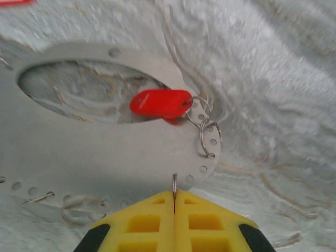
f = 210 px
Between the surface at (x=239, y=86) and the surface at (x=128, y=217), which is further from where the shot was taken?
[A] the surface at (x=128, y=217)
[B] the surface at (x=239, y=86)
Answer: B
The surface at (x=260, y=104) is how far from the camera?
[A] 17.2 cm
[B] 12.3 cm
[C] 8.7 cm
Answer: A
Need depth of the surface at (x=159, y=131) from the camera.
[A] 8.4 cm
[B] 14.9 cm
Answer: B
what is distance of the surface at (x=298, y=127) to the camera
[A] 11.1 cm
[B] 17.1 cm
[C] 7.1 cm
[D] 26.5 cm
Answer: B
